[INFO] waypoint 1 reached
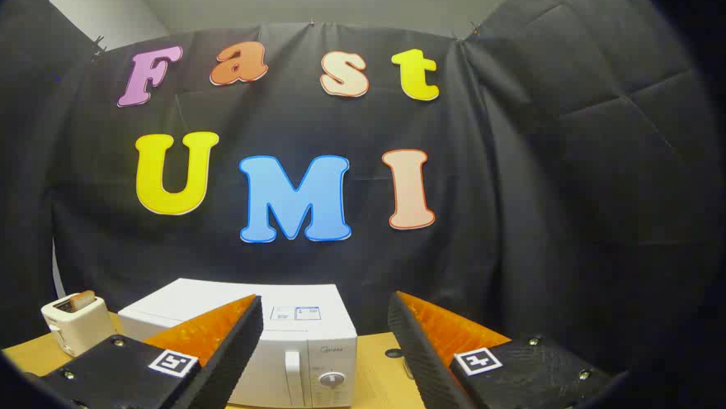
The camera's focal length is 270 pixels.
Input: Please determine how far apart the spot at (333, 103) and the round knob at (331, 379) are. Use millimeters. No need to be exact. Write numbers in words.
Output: Eight hundred eighty-three millimetres
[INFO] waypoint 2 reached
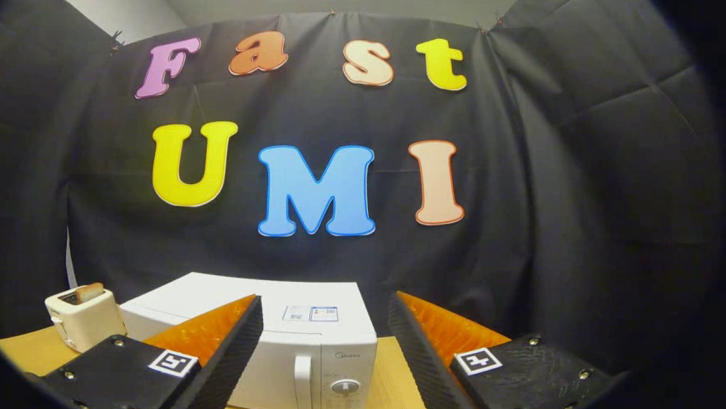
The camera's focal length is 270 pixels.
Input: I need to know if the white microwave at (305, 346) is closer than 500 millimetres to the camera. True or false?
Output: True
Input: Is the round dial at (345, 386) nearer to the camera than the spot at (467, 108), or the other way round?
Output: The round dial at (345, 386)
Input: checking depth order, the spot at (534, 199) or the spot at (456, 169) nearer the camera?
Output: The spot at (534, 199)
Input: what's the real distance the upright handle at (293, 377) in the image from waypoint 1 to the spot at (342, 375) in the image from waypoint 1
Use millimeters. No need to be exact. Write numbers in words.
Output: Seventy-nine millimetres
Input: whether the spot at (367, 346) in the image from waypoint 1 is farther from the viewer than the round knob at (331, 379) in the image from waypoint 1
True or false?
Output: True
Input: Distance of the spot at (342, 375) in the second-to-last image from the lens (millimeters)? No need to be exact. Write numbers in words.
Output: Three hundred thirty-eight millimetres
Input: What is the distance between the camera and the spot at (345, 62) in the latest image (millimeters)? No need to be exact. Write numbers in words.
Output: Eight hundred twenty-one millimetres
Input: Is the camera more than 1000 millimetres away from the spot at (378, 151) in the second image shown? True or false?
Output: False
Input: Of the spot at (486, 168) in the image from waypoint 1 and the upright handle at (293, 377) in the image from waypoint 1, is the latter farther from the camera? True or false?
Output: False
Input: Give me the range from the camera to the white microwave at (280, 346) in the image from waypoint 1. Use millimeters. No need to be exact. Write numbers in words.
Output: Three hundred eighteen millimetres
